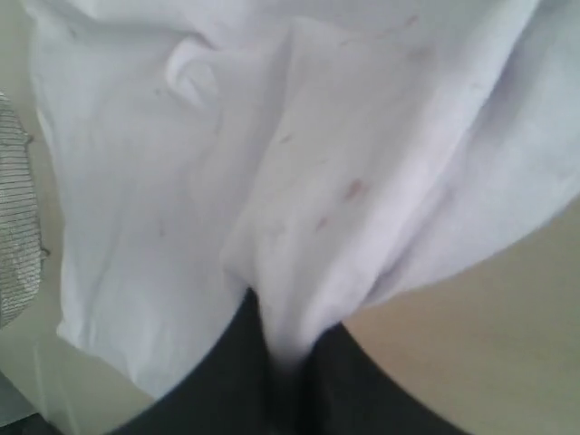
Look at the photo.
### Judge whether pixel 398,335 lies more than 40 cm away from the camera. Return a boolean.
False

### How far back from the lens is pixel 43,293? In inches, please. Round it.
Approx. 20 in.

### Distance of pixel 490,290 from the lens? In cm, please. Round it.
Approx. 16 cm.

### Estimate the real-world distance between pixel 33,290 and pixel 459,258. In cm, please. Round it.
Approx. 48 cm.

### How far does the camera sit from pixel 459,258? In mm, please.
Approx. 166 mm.

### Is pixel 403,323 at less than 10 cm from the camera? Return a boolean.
False

